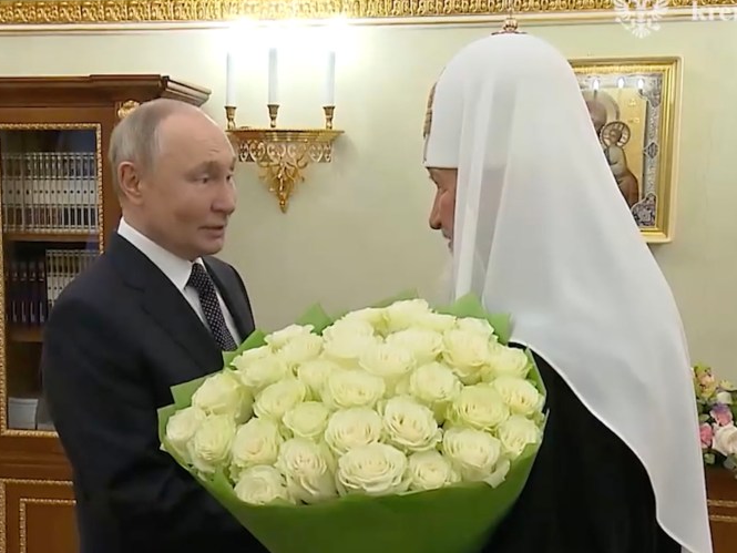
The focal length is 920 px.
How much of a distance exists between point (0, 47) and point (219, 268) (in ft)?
6.39

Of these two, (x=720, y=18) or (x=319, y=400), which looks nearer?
(x=319, y=400)

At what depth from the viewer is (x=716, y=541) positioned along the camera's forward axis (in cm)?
253

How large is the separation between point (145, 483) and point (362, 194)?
200cm

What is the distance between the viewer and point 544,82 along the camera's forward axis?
1211 mm

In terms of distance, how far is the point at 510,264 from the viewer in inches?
45.5

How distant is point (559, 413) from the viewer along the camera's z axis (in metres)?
1.07

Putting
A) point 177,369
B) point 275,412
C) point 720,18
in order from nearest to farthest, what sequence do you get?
point 275,412 < point 177,369 < point 720,18

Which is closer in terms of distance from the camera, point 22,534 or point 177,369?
point 177,369

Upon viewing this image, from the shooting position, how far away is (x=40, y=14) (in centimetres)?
332

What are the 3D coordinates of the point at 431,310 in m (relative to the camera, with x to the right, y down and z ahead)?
(0.07, 0.04, 1.08)

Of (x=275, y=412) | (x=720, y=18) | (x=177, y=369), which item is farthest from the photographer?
(x=720, y=18)

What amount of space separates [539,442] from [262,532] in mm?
283

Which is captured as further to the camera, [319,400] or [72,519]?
[72,519]

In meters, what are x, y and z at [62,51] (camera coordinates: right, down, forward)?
(-1.11, -0.81, 3.33)

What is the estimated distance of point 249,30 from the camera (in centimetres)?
323

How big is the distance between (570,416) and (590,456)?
5 cm

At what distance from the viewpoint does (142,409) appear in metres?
1.45

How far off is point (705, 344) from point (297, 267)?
141 cm

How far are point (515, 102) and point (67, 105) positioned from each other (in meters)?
2.10

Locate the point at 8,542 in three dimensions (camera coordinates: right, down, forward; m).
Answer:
(-1.21, 0.89, 3.06)

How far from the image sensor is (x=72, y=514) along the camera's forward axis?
9.95 ft

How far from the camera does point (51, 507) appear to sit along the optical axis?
9.93ft
